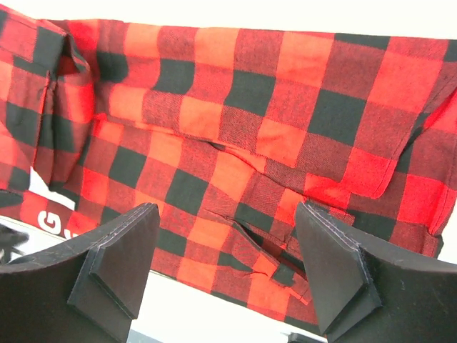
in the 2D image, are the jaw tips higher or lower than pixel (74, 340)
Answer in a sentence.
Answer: In the 2D image, the jaw tips appear higher than pixel (74, 340).
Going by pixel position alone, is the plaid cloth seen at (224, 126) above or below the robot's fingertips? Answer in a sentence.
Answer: The plaid cloth seen at (224, 126) appears above the robot's fingertips in the image.
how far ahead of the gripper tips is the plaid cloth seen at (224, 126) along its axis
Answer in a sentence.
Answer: Only counting the approach direction, the plaid cloth is forward of the fingertip plane by 4.4 inches.
